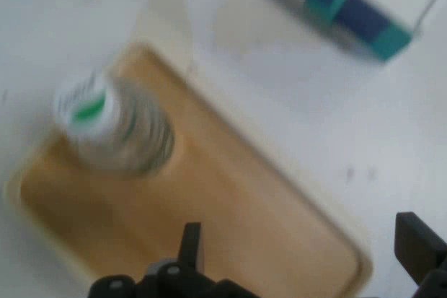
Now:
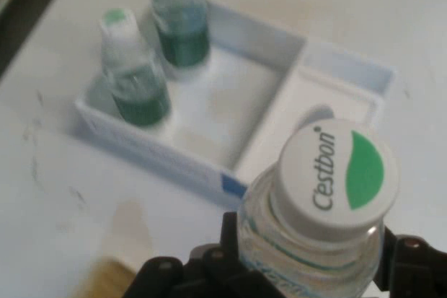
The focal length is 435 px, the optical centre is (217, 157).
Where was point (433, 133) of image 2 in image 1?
out of view
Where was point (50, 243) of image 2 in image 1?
[69, 20]
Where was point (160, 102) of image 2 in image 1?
out of view
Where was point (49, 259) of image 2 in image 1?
[68, 38]
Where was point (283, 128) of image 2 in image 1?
out of view
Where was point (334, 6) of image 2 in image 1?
out of view
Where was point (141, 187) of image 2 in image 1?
out of view
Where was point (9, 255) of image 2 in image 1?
[21, 26]
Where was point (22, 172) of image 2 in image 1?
out of view
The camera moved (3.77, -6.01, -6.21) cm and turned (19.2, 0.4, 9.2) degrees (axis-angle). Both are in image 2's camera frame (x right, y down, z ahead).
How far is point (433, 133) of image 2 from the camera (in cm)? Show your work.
Match in image 1: out of view, so can't triangulate
Depth by eye ≈ 54.3 cm
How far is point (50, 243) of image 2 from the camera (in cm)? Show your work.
Match in image 1: (69, 20)
Lens distortion: small
Corrected for the turn = (69, 20) rotated by (-19.2, -0.4, -9.2) degrees = (63, 194)
Parallax in y = 194 - 243 = -49 px
Pixels from centre = 194 - 157 = 37 px
Depth = (focal length · move down - pixels from centre · move ahead) / parallax = (435 · (-6.01) - 37 · (-6.21)) / (-49) = (-2614.35 - (-229.77)) / (-49) = -2384.58 / (-49) = 48.7 cm
